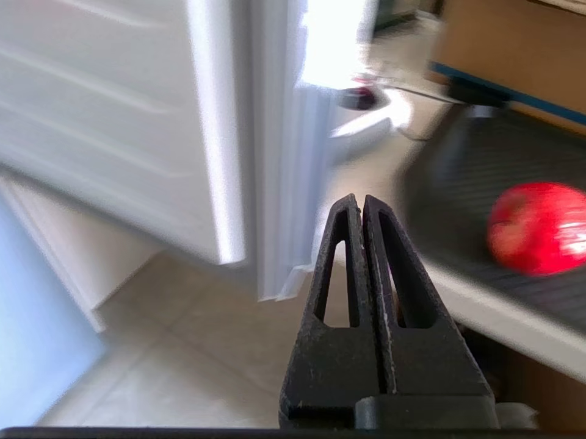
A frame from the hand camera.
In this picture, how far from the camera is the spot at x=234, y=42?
Estimated at 0.227 meters.
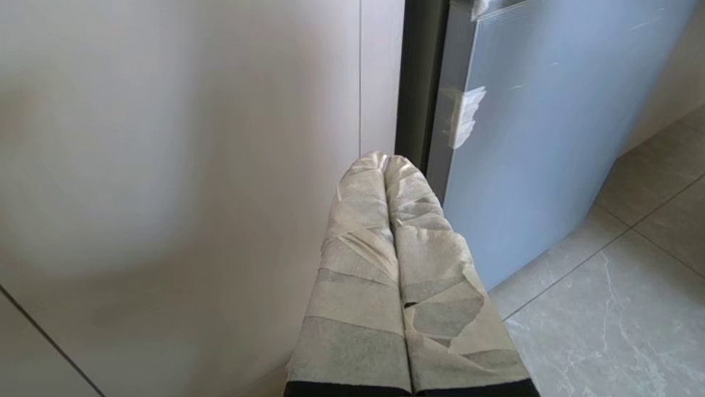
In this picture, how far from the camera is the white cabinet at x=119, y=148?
Estimated at 0.446 meters.
